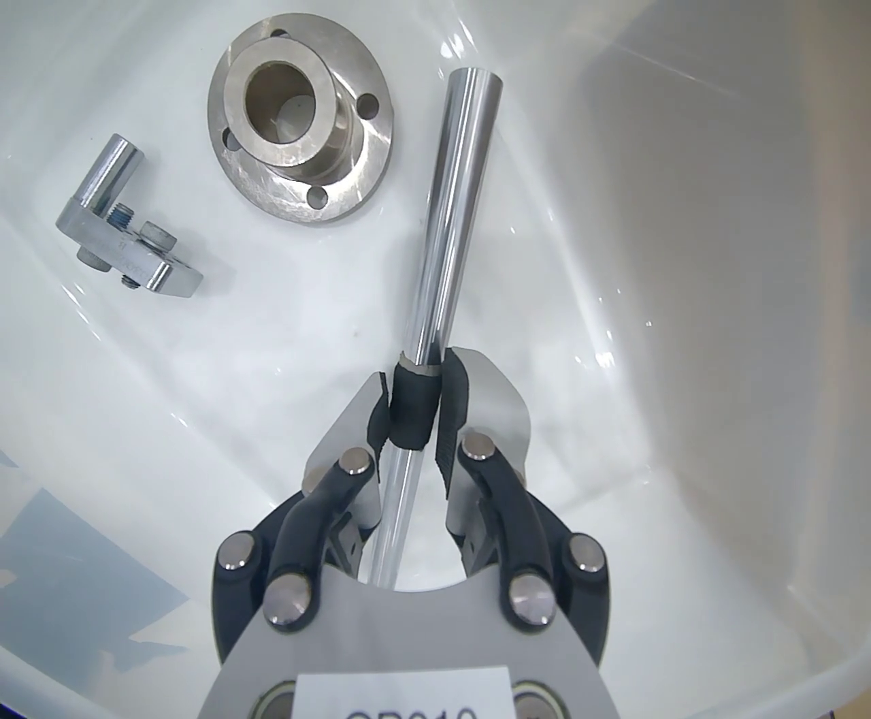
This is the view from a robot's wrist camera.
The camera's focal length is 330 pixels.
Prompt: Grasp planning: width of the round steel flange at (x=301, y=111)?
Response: My estimate is 2.3 in.

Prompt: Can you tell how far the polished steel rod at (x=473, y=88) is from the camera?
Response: I'd estimate 3.7 in.

